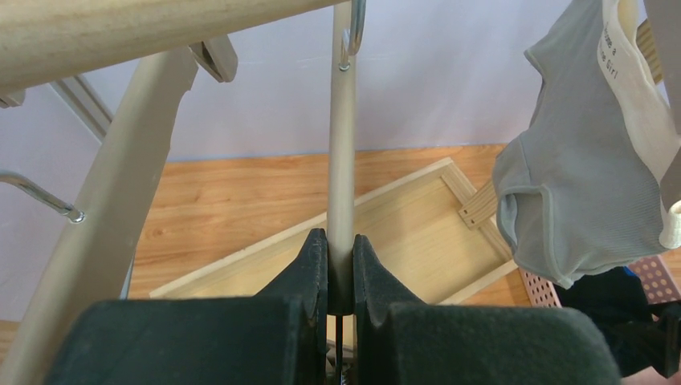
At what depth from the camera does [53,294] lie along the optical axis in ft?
0.316

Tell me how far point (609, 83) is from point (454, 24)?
0.983 ft

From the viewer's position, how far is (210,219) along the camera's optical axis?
0.634m

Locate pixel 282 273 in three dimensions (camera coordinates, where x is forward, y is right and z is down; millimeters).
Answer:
(97, -18, 22)

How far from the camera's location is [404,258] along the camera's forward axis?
615mm

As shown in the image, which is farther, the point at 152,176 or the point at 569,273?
the point at 569,273

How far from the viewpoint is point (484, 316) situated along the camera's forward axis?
33 millimetres

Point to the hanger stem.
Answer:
(343,144)

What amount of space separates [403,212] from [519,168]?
0.307 metres

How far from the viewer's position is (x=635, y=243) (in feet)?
0.686

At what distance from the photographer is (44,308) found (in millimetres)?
94

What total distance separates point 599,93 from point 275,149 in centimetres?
54.5

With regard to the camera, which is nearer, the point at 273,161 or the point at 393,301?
the point at 393,301

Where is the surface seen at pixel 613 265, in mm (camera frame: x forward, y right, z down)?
(239, 187, 48)

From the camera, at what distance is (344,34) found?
0.136m

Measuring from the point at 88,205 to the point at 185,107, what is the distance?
52.2 centimetres

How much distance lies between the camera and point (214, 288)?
56.7 cm

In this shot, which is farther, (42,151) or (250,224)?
(250,224)
